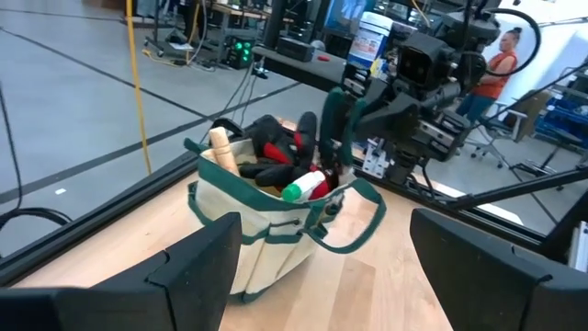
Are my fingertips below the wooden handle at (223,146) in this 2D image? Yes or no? yes
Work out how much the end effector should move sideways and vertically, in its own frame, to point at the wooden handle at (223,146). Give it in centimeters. 8.4 cm left, 2.6 cm down
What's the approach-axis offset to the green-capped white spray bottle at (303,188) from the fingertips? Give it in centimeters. 16.4 cm
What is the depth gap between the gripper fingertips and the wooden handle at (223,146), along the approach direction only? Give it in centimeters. 19.1 cm
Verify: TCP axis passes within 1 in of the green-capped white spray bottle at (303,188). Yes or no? no
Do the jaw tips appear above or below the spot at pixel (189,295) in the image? above
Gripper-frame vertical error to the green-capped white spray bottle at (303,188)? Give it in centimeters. 5.9 cm down
